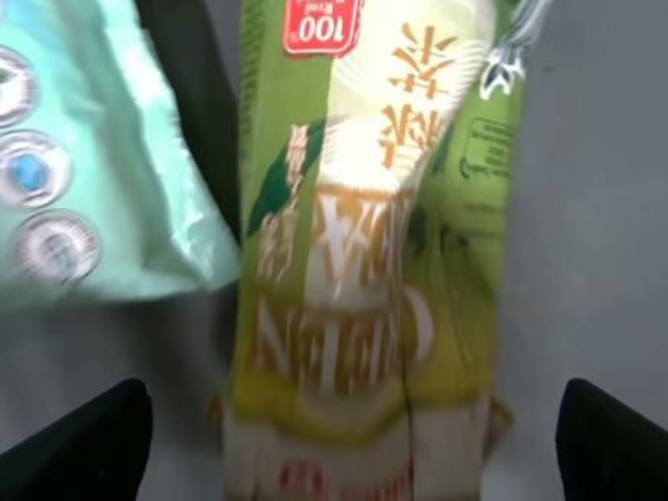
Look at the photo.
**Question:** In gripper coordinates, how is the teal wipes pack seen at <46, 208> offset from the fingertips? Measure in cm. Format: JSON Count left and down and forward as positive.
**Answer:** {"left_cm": 5.5, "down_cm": -3.8, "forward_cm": 1.1}

